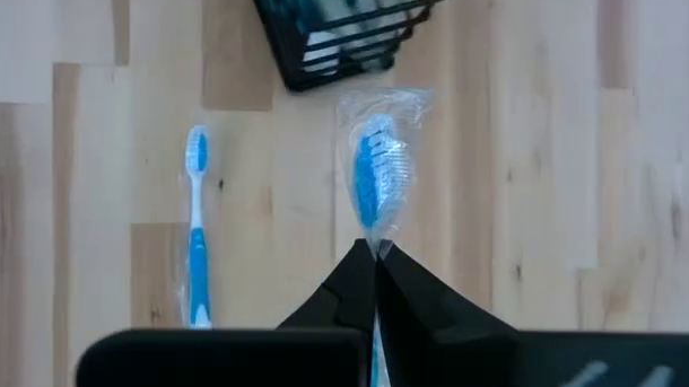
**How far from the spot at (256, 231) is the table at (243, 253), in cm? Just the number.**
1.7

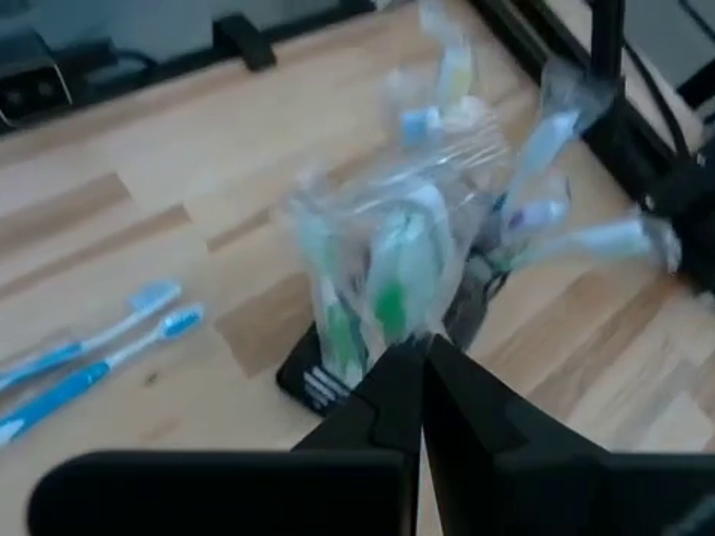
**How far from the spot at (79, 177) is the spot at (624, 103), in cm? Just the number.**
50.5

